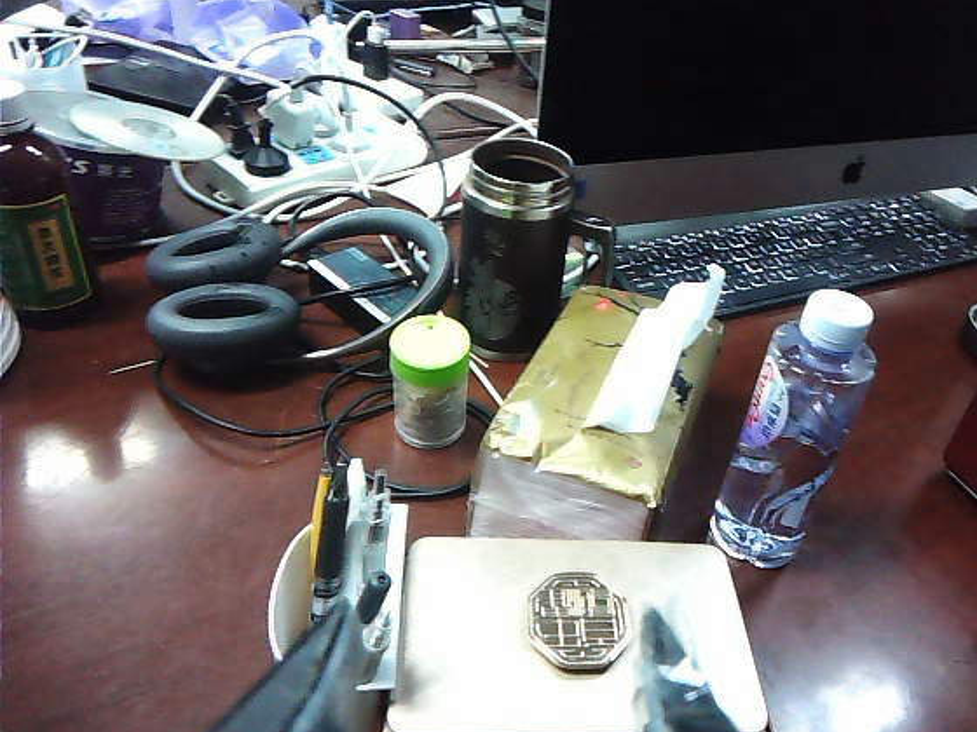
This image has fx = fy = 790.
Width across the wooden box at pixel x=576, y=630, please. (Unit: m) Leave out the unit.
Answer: 0.041
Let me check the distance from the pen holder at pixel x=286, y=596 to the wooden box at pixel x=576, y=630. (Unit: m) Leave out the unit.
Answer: 0.120
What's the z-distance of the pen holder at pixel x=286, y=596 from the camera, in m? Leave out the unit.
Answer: 0.328
